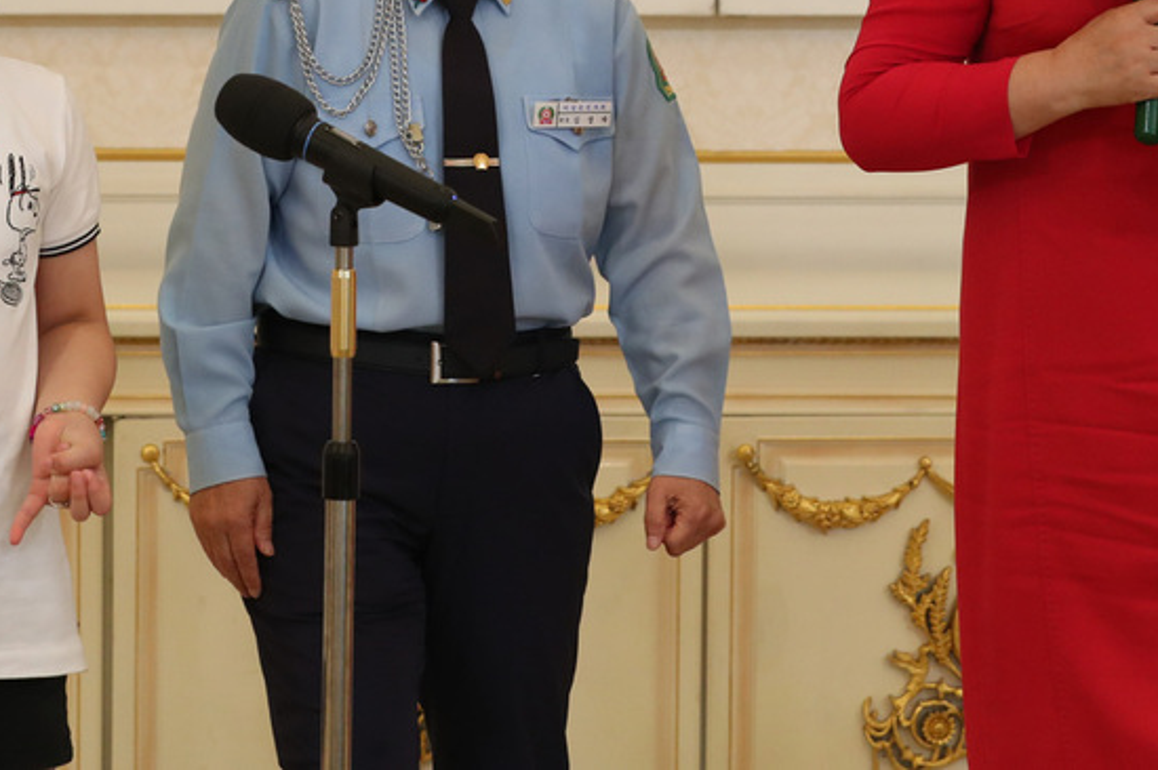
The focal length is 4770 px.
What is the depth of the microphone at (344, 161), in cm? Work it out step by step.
Edge pixels: (223, 84), (491, 232)
Actual span parallel to the image plane ≈ 25.6 cm
Apparent span = √((491 - 223)² + (232 - 84)²) = 306 px
Distance from the camera = focal length · actual span / apparent span = 4770 · 25.6 / 306 = 399.1 cm
